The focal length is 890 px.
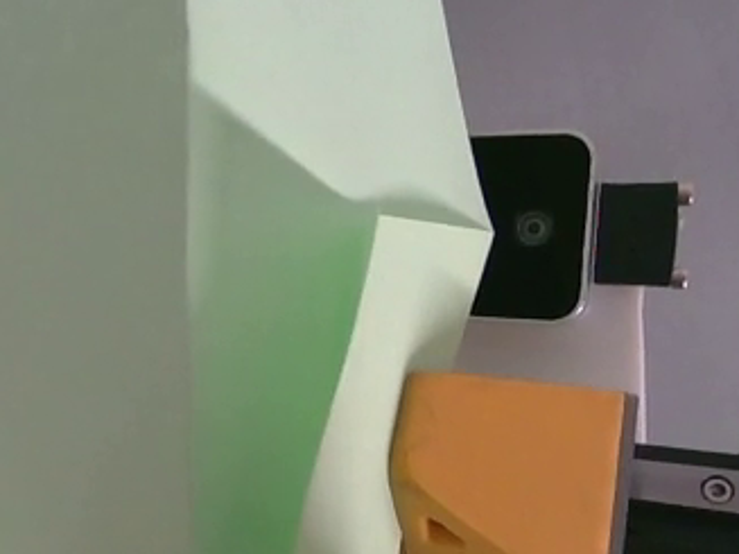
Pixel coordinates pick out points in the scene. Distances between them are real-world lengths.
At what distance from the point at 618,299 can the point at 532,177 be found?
0.032m

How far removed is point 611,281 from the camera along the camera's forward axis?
20.4 cm

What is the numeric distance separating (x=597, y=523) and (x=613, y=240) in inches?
3.72

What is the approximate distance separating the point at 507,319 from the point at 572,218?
0.084 feet

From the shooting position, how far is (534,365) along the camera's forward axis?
205 millimetres

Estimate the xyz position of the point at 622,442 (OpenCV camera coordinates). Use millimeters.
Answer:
(34, 23, 128)

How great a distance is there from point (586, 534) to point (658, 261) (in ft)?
0.312

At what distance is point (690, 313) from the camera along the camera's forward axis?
0.737m

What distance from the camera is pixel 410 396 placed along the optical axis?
0.119 meters

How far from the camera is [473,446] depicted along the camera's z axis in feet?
0.388

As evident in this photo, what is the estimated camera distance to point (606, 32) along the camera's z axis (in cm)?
78.4

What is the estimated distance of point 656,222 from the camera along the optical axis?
204 millimetres

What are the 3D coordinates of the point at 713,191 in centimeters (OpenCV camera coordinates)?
(26.2, -6.4, 75.0)

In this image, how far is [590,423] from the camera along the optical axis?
0.126m
